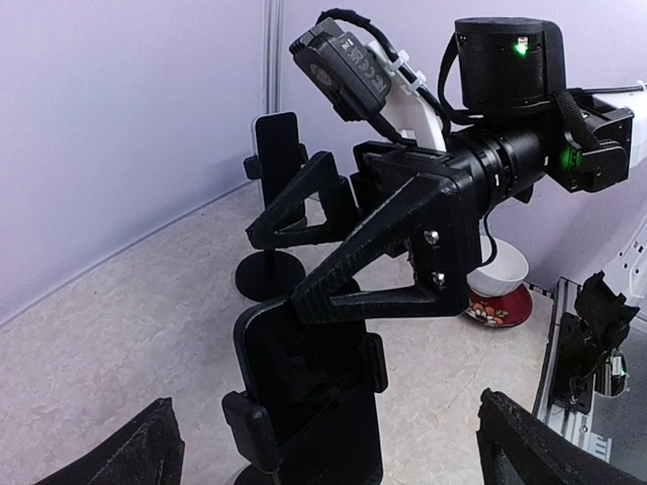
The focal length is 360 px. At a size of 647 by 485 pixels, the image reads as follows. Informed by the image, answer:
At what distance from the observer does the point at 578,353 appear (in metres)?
0.406

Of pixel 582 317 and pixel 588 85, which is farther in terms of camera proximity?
pixel 588 85

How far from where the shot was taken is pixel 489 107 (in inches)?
7.65

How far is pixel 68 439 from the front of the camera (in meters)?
0.300

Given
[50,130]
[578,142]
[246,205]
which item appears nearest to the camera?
[578,142]

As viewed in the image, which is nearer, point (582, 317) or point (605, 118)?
point (605, 118)

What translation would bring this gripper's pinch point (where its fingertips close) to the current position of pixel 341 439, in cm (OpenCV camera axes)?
(0.7, 5.2, 7.4)

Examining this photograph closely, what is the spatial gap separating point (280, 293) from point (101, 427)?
1.040 feet

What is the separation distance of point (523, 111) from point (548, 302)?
0.495 m

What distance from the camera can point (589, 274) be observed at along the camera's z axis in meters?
0.570

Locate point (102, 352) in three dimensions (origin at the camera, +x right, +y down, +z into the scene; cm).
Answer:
(-30.8, 15.1, 41.4)

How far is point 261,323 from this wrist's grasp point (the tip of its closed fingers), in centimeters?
5.6

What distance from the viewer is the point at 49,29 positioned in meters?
0.347

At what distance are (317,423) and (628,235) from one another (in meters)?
0.664

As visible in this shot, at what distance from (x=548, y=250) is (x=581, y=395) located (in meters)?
0.315

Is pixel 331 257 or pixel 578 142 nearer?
pixel 331 257

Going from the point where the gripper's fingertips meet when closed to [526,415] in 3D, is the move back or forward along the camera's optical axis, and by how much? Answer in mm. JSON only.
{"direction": "back", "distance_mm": 21}

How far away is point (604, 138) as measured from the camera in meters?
0.187

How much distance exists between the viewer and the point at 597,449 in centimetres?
31.3

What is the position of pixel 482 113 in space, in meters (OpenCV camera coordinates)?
(0.100, -0.082, 0.200)

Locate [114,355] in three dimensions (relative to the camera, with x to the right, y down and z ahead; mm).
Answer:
(-286, 153, 414)

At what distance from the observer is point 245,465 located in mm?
320

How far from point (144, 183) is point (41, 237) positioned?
22.4 centimetres

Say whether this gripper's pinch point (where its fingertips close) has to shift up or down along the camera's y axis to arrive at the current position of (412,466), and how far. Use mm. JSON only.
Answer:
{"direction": "down", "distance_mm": 191}

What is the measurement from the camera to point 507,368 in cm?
43.7

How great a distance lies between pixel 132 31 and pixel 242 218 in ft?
1.379

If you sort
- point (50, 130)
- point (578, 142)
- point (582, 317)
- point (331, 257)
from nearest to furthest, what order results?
point (331, 257) < point (578, 142) < point (582, 317) < point (50, 130)
